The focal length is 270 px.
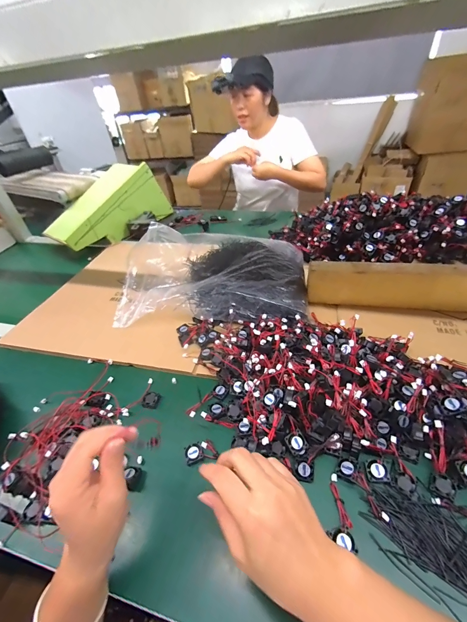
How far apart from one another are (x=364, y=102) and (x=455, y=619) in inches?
108.88

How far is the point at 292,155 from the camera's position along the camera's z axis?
3.572ft

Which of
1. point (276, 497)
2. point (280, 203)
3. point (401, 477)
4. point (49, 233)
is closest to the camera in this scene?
point (276, 497)

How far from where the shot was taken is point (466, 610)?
262 millimetres

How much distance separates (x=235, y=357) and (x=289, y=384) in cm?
10.6

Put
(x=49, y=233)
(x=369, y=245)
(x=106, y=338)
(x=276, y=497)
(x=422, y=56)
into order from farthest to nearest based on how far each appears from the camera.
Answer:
(x=422, y=56) > (x=49, y=233) > (x=106, y=338) > (x=369, y=245) > (x=276, y=497)

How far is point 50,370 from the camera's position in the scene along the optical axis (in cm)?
65.3

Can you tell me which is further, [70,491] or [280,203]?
[280,203]

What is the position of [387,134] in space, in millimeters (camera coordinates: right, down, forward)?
(1221, -1408, 2138)

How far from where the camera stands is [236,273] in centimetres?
57.6

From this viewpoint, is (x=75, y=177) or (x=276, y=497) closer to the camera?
(x=276, y=497)

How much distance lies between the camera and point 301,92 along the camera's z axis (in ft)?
7.03

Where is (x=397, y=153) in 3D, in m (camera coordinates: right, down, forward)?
(1.270, -1.222, 2.084)

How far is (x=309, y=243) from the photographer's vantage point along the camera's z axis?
71.8 cm

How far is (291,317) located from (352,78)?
238.9cm

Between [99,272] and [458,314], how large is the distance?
34.44 inches

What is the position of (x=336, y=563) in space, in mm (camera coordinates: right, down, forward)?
(77, 189, 201)

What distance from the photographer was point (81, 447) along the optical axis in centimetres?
23.7

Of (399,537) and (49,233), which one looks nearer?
(399,537)

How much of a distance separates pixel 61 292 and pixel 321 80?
7.997 feet

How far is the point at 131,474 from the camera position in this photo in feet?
1.21

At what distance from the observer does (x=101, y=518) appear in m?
0.23

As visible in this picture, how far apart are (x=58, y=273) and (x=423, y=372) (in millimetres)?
1168
